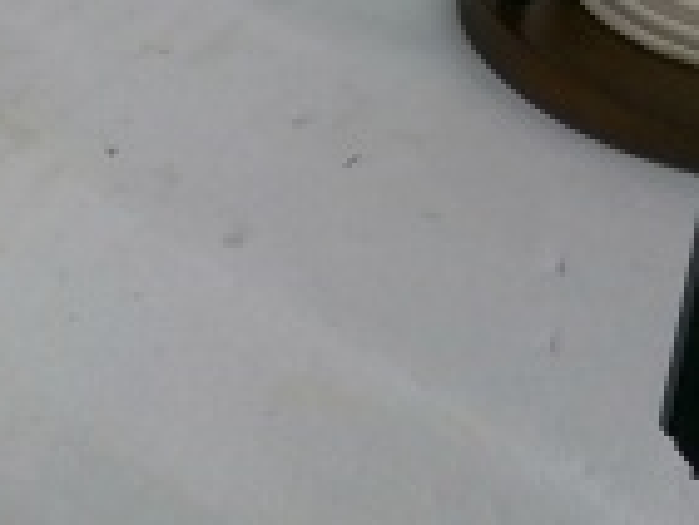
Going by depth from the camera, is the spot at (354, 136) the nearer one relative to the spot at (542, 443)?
Nope
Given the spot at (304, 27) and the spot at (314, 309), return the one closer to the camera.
spot at (314, 309)
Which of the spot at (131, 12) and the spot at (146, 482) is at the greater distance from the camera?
spot at (131, 12)
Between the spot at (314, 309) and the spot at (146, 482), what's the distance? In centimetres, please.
4.4
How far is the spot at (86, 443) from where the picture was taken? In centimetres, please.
14.6
